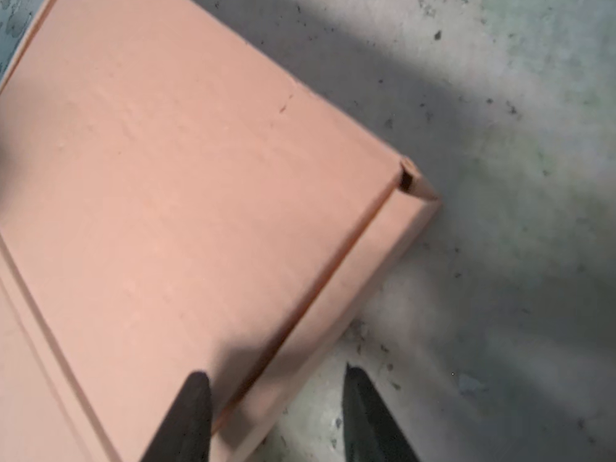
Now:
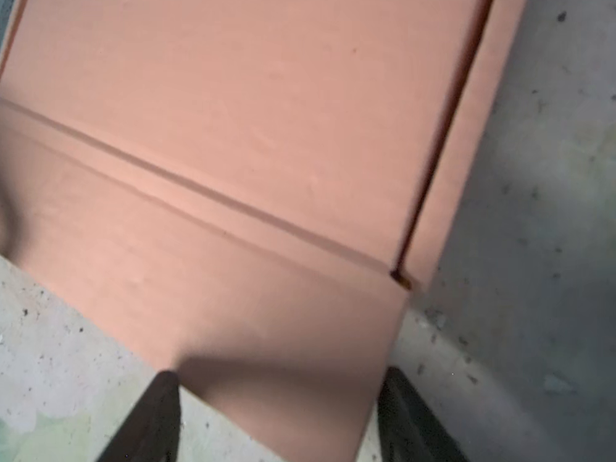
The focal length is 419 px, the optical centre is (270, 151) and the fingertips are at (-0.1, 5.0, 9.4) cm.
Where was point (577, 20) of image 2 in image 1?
[451, 36]
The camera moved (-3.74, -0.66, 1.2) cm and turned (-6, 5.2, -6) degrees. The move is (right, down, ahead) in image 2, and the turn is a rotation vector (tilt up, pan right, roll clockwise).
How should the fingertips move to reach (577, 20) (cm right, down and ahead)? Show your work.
Same point in image 1: (451, 36)
Lens distortion: small
Without the rotation = (451, 36) rotated by (6, -5.2, 6) degrees = (426, 10)
Parallax in x = 426 - 577 = -151 px
Pixels from centre = 426 - 270 = 156 px
Depth = (focal length · move right - pixels from centre · move ahead) / parallax = (419 · (-3.74) - 156 · 1.2) / (-151) = (-1567.06 - 187.2) / (-151) = -1754.26 / (-151) = 11.6 cm
Right of the camera ≈ 8.5 cm
Down from the camera ≈ -3.4 cm
Offset = (right, down, depth) - fingertips = (8.5, -3.4, 11.6) - (-0.1, 5.0, 9.4) = (8.6, -8.4, 2.2) cm
Between the fingers? no
